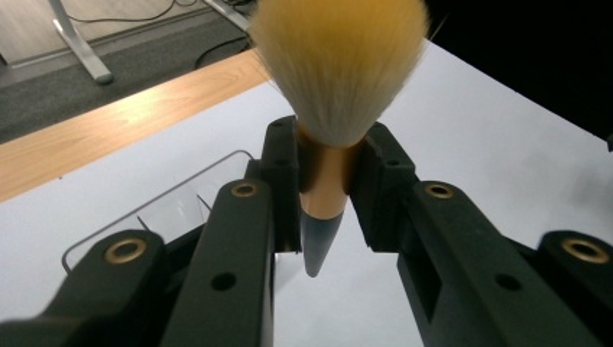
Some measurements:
Looking at this photo, what's the depth of the surface at (505, 169)? (Unit: centimeters) Digits only. Answer: 40.4
Along the viewing direction, how far away is the surface at (232, 54)? (Unit: centimeters) Digits only. Answer: 161.9
How much is the distance from the surface at (232, 54) to the surface at (505, 169)? (Unit: centimeters) Digits only. Answer: 150.6
Is the separation between the surface at (74, 308) and the camera under 3.1 centimetres? Answer: Nope
Is the surface at (99, 39) more remote from the camera than the surface at (459, 208)? Answer: Yep
What's the as-the-crow-flies distance from the surface at (414, 87) to the surface at (459, 208)? (Unit: centimeters) Digits only. Answer: 45.3
